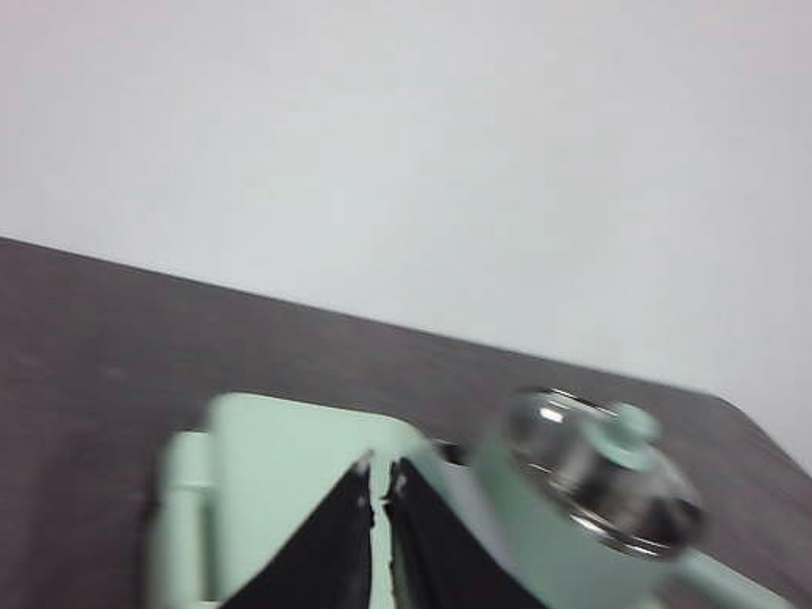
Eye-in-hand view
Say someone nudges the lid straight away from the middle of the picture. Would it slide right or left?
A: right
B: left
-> A
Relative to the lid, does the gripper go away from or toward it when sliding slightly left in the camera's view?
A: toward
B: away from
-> B
